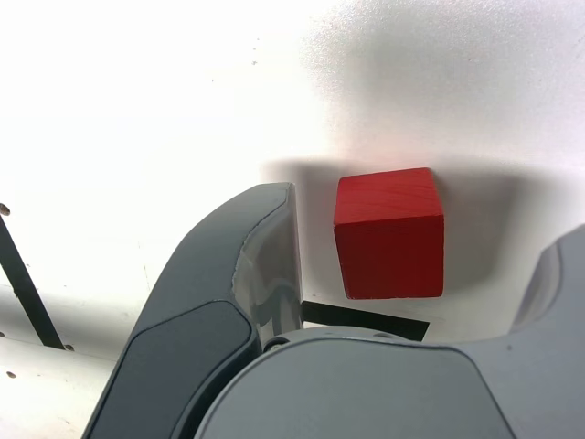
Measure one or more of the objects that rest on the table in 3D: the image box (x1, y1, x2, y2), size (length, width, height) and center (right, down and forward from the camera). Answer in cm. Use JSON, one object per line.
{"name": "red wooden cube", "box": [334, 168, 444, 299], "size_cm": [4.0, 3.8, 4.3], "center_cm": [4.1, 0.4, 15.3]}

